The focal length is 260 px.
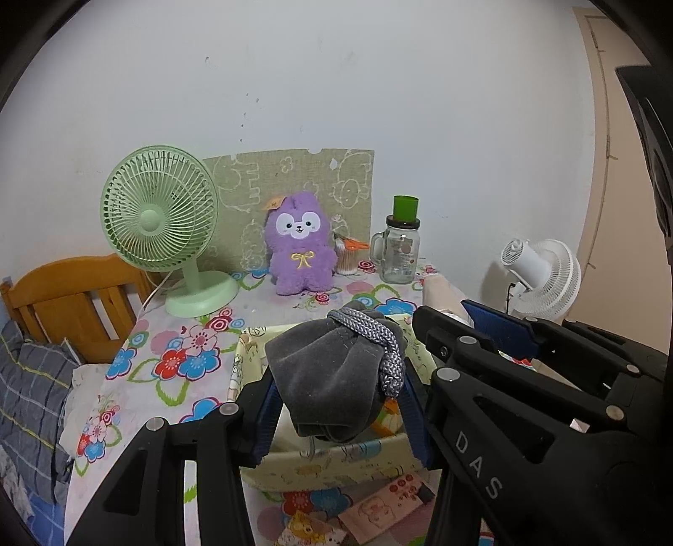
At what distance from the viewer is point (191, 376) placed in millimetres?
320

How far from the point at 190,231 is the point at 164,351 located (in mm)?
205

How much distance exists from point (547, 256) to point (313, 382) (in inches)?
33.59

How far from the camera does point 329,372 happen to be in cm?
8.8

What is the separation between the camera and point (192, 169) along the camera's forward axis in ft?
0.993

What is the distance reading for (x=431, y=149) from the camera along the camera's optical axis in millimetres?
556

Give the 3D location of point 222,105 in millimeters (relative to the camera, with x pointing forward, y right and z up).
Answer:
(407, -252, 406)

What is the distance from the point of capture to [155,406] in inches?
10.38

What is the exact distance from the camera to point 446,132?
1.754 feet

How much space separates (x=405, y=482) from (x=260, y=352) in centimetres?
21.2

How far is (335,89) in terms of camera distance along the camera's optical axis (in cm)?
44.2

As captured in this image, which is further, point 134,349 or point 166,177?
point 134,349

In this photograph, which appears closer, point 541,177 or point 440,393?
point 440,393

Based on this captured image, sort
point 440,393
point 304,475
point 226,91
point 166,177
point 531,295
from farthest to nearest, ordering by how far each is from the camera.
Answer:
point 531,295 → point 226,91 → point 166,177 → point 304,475 → point 440,393

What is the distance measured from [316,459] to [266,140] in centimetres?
57.1

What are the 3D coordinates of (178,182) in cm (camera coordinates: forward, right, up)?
(29.7, -23.2, 16.0)

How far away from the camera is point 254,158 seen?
49.2 cm

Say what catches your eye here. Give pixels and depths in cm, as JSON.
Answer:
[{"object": "yellow-green fabric basket", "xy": [337, 466], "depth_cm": 16.2}, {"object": "grey velvet drawstring pouch", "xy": [332, 378], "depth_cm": 8.7}]
